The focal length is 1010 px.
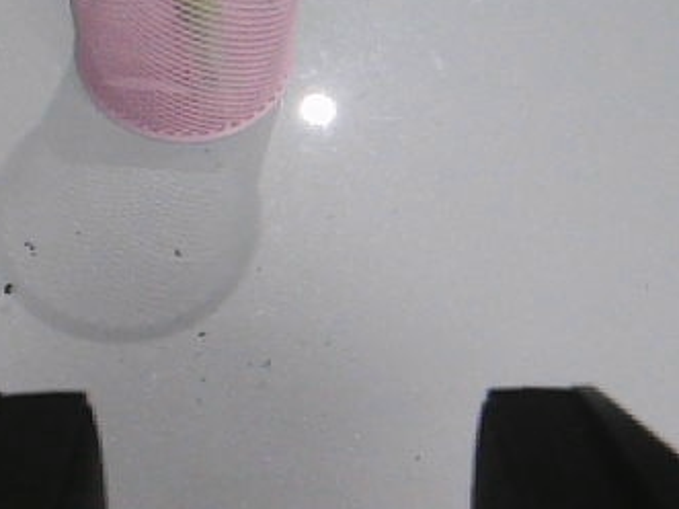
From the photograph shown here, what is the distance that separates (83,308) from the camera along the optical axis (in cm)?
32.7

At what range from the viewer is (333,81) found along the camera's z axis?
1.235 feet

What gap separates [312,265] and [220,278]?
32 millimetres

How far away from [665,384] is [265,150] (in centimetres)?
15.6

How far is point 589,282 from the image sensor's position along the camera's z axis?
0.36 meters

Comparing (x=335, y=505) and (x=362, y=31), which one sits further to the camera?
(x=362, y=31)

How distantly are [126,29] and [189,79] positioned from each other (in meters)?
0.03

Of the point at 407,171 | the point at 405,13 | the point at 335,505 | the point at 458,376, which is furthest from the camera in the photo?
the point at 405,13

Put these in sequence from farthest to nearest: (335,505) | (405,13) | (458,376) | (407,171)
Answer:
(405,13), (407,171), (458,376), (335,505)

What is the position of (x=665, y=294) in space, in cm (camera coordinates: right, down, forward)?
(11.2, 1.3, 36.2)

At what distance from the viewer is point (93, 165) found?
0.35m

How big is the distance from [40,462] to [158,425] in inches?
8.82

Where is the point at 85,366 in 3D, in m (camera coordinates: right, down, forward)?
(-0.081, 0.036, 0.319)

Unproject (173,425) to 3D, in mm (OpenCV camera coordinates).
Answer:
(-52, 53, 317)

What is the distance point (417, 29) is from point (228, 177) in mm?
99

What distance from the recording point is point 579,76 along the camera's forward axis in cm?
39.4

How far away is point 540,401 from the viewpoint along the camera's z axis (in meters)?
0.11

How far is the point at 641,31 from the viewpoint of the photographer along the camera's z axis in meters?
0.41

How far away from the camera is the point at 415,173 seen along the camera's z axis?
1.200 feet

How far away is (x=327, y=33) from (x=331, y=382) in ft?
0.45

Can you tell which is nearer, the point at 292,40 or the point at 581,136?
the point at 292,40

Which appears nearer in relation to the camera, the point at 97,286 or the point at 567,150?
the point at 97,286

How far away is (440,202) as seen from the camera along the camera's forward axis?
1.189 ft
